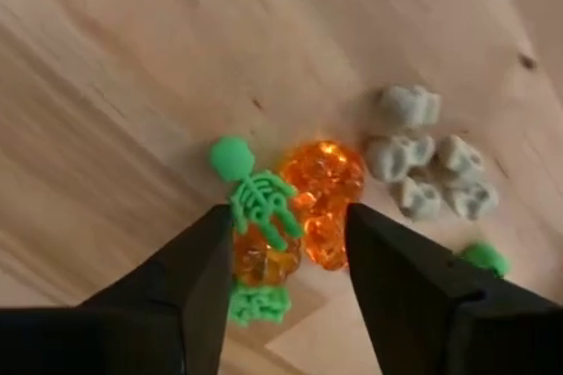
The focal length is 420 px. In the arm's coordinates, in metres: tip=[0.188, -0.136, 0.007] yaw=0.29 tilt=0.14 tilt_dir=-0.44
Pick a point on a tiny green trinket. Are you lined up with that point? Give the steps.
Tiny green trinket: pixel (263, 192)
Spot straight below the gripper: (289, 201)
Error right in the image ≈ -0.008 m
Error up in the image ≈ 0.002 m
Image right, in the arm's axes = (cos(yaw), sin(yaw)) = (cos(0.29), sin(0.29)) = (0.958, 0.286)
Image up, in the arm's axes = (-sin(yaw), cos(yaw)) = (-0.286, 0.958)
Move = error right × image right + error up × image up = -0.008 × (0.958, 0.286) + 0.002 × (-0.286, 0.958) = (-0.008, 0.000) m
Target = tip + move = (0.188, -0.136) + (-0.008, 0.000) = (0.180, -0.136) m
Distance to move = √((-0.008)² + 0.000²) = 0.008 m
Lined up (within 0.02 m)? 0.008 < 0.02, so yes
